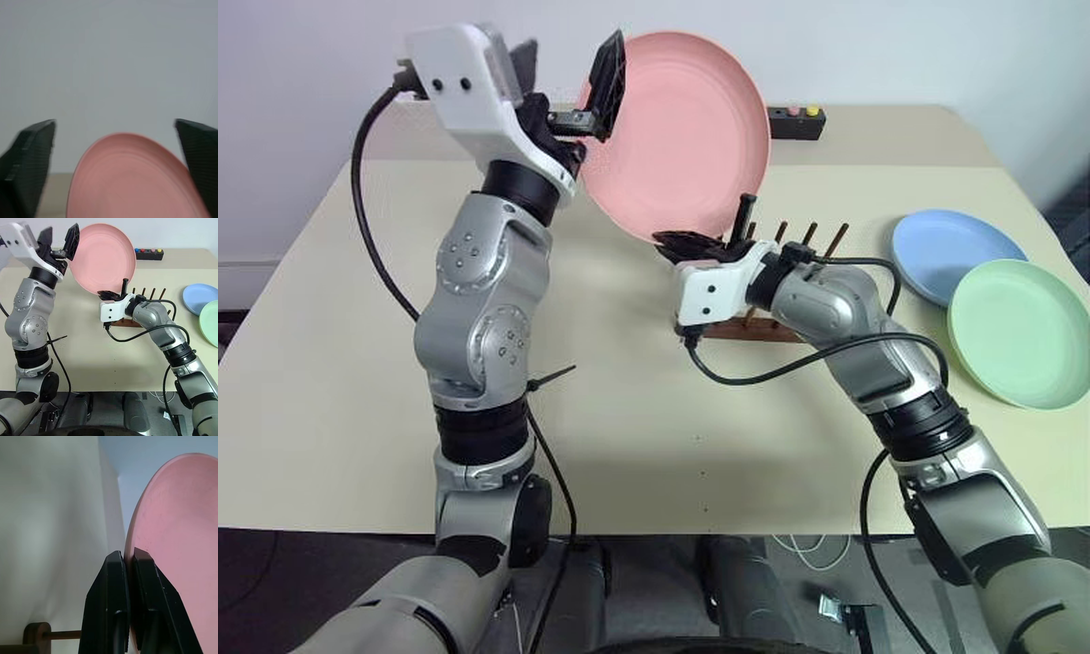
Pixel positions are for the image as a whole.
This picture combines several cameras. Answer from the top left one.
- Which of point (x=181, y=143) and the pink plate at (x=130, y=181) is at the greater distance from the camera?
- The pink plate at (x=130, y=181)
- Farther one, point (x=159, y=189) or point (x=46, y=141)?
- Point (x=159, y=189)
- From the camera, how far is point (x=184, y=141)?
- 9.7 centimetres
- what depth is point (x=33, y=139) at
- 6.9 centimetres
- In the actual world, the pink plate at (x=130, y=181) is how far from point (x=181, y=143)?
- 13.7 centimetres
- Based on this photo, what's the distance between point (x=46, y=141) and point (x=184, y=141)?
- 7.1 centimetres
- does point (x=125, y=165) sit closer to the lens than point (x=197, y=125) does
- Nope
- how far between point (x=197, y=125) and point (x=159, y=189)
- 17.2 centimetres
